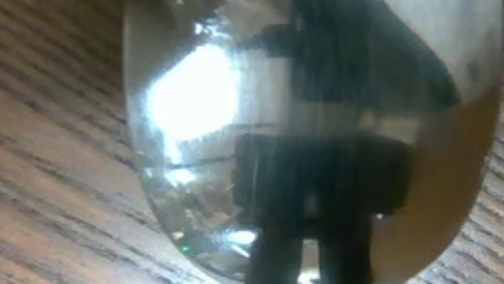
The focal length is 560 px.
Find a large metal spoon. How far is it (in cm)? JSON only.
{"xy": [313, 14], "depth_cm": 6.7}
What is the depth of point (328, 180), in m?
0.076
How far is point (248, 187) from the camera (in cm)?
7.7
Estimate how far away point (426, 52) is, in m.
0.070
